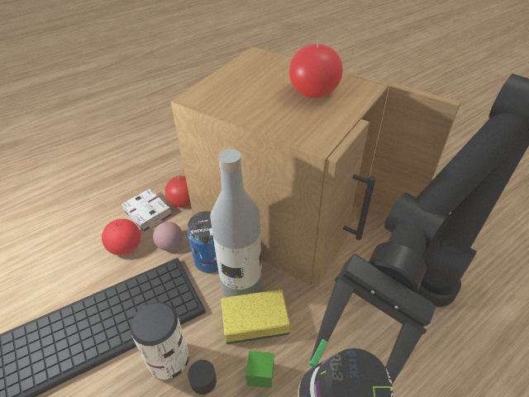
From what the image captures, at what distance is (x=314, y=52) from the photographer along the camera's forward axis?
60.9 centimetres

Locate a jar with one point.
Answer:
(202, 242)

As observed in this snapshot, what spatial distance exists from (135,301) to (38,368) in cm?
17.0

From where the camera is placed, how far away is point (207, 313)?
0.718 meters

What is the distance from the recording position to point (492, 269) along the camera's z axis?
0.776 m

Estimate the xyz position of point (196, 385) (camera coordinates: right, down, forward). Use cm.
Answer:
(-10.0, 27.2, 60.0)

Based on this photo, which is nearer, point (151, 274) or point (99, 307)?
point (99, 307)

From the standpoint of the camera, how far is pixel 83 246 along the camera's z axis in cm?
82.7

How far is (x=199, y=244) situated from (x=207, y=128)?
0.665 feet

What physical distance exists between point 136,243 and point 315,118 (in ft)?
1.378

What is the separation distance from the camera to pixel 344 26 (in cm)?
158.9

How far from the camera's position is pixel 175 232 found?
788 mm

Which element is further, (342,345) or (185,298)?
(185,298)

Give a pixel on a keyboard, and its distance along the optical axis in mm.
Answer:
[88, 331], 678 mm

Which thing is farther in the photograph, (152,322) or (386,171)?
(386,171)

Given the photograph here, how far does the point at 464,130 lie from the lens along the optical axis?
1.095m

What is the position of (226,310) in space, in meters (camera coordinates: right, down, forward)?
(-0.063, 0.186, 0.683)

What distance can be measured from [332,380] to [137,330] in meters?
0.287

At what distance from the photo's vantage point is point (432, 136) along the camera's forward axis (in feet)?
2.278
